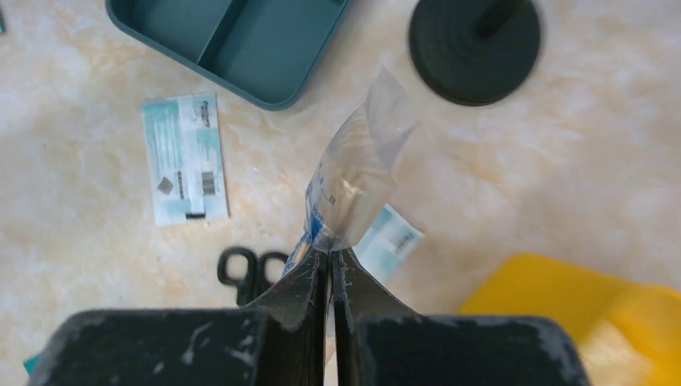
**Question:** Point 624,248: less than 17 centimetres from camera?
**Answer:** no

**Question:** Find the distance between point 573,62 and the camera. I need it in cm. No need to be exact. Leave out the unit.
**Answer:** 29

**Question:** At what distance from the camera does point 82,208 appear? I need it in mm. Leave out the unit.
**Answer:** 283

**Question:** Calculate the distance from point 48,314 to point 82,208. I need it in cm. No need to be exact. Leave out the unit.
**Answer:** 9

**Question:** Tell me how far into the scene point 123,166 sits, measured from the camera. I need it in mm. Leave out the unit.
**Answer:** 283

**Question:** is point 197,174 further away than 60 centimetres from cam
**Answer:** no

